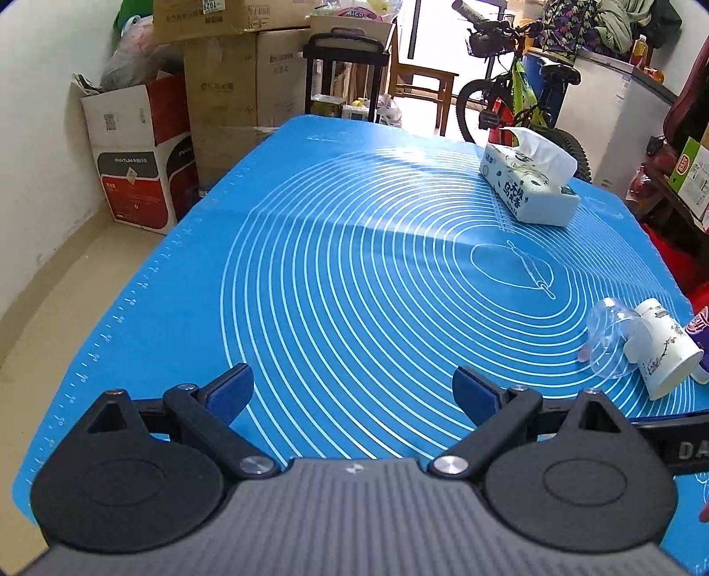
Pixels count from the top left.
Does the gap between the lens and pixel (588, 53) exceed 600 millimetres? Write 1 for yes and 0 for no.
1

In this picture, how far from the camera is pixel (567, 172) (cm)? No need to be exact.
31

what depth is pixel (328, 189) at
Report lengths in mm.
366

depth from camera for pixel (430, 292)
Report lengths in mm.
268

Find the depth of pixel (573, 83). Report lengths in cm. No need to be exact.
67

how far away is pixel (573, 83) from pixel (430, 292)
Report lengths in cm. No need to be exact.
93

